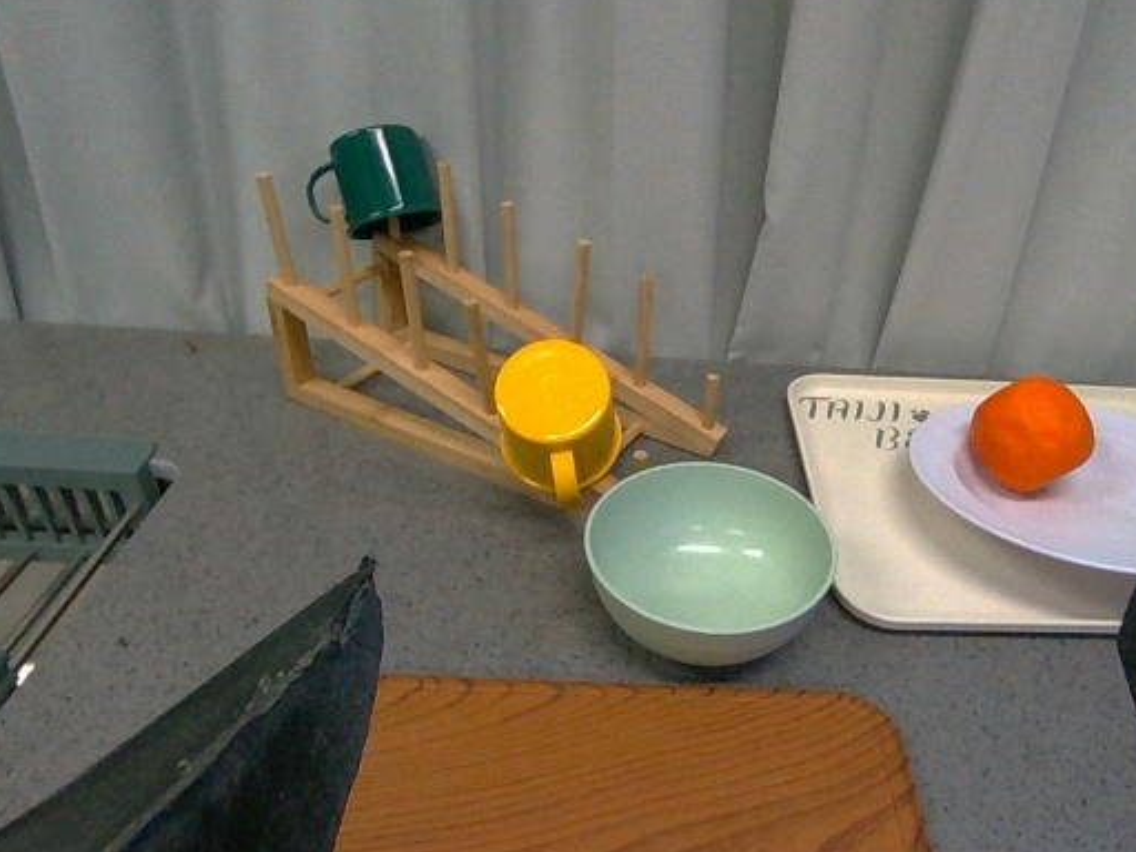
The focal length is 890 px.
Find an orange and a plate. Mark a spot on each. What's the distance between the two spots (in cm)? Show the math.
Orange: at (1030, 431), depth ≈ 56.9 cm
Plate: at (1130, 513), depth ≈ 61.5 cm
Gap in the image plane ≈ 10.6 cm
Depth gap = 61.5 − 56.9 = 4.6 cm
Distance = √(gap in the image plane² + depth gap²) = √(10.6² + 4.6²) = 11.6 cm
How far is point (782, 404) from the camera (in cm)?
72.1
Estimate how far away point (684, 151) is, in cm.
66.3
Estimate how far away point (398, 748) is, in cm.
41.7
